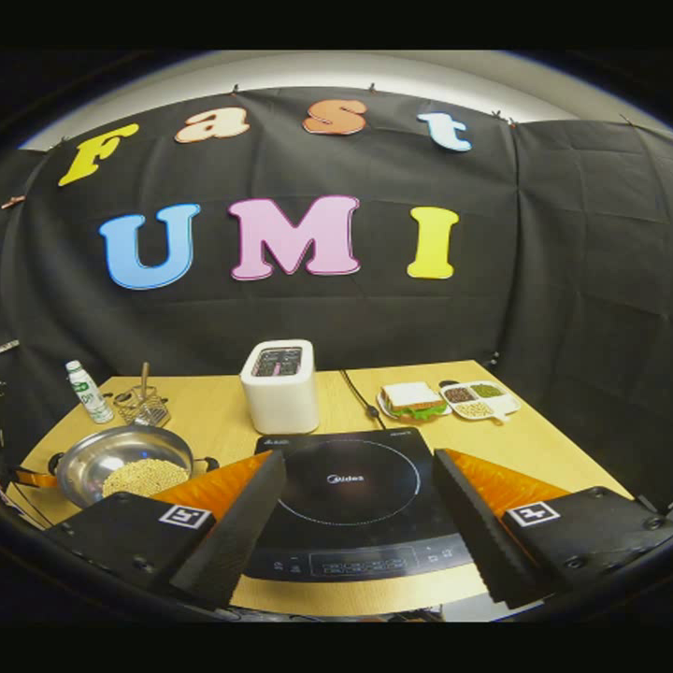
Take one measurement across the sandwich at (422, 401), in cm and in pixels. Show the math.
True span ≈ 12.0 cm
Edge pixels: (384, 401), (445, 401)
Span in pixels = 445 - 384 = 61 px
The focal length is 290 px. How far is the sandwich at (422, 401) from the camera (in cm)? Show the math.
Distance = focal length · true span / span in pixels = 290 · 12.0 / 61 = 57.0 cm
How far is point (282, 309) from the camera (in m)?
0.730
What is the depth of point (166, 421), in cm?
51.5
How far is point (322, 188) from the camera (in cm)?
59.7
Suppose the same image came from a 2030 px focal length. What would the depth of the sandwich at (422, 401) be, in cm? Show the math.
Distance = focal length · true span / span in pixels = 2030 · 12.0 / 61 = 399.3 cm
